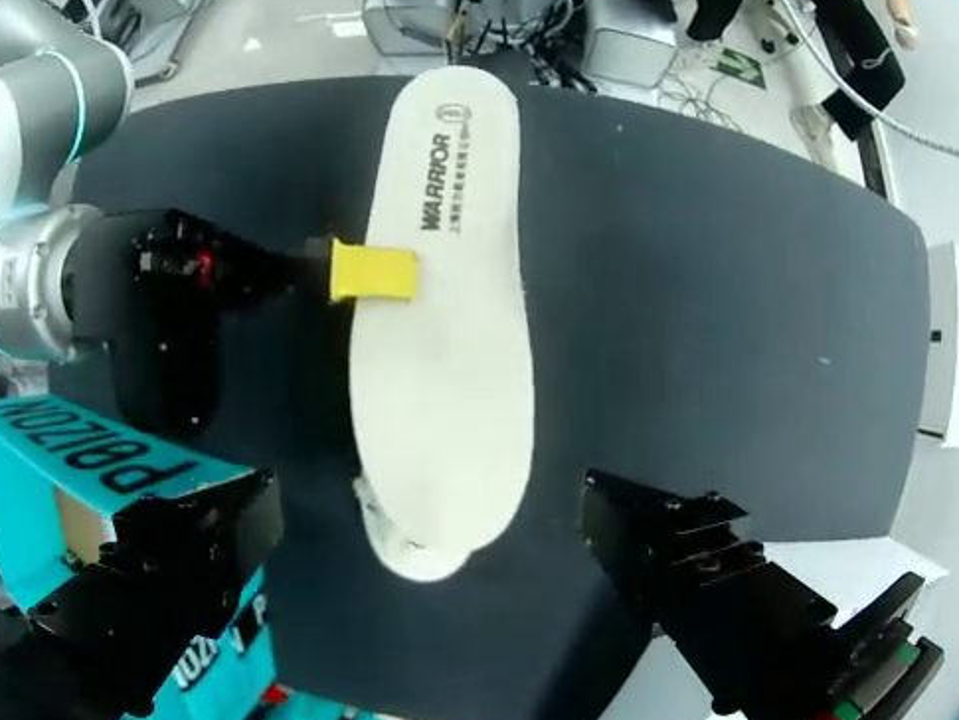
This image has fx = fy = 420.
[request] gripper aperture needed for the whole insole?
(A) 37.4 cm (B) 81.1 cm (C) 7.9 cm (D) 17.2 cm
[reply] (C) 7.9 cm
